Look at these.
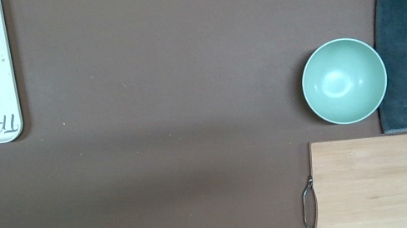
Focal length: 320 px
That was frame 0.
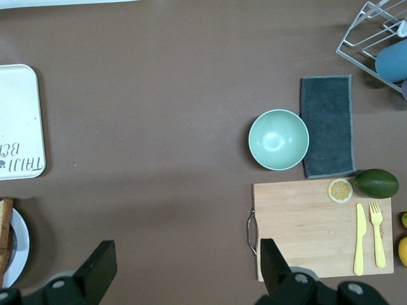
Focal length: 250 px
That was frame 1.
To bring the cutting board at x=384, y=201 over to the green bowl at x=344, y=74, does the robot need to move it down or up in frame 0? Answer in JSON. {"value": "up"}
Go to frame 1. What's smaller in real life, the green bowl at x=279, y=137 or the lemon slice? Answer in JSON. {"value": "lemon slice"}
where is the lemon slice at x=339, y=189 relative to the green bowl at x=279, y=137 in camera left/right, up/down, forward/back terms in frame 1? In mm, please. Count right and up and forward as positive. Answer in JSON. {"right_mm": 146, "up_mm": -123, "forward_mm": 2}
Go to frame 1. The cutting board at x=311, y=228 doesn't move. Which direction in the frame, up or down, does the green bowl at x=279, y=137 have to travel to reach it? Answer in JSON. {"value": "down"}
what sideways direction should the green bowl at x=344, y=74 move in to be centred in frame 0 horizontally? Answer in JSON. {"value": "left"}
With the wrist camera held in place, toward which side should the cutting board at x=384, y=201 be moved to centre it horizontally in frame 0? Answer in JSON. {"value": "left"}
